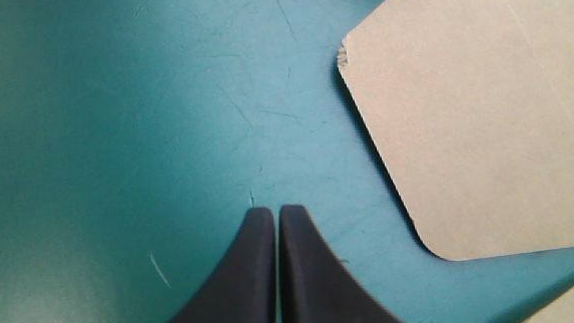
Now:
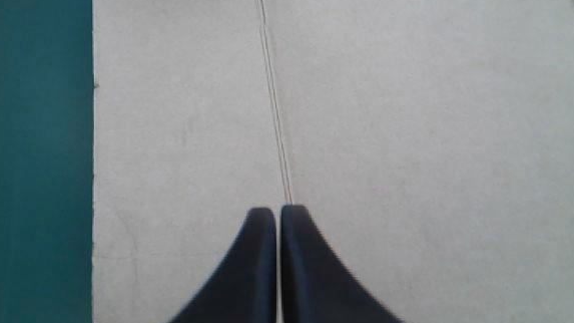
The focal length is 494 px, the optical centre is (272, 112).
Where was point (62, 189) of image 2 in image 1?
out of view
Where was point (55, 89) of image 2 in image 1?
out of view
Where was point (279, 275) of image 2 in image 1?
on the gripper
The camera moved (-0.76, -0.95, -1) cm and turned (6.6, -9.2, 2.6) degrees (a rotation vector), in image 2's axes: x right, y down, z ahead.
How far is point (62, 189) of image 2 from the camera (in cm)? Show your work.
Match in image 1: out of view, so can't triangulate
Estimated depth ≈ 28.6 cm
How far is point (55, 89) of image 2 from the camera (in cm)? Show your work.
Match in image 1: out of view, so can't triangulate
Estimated depth ≈ 31.0 cm
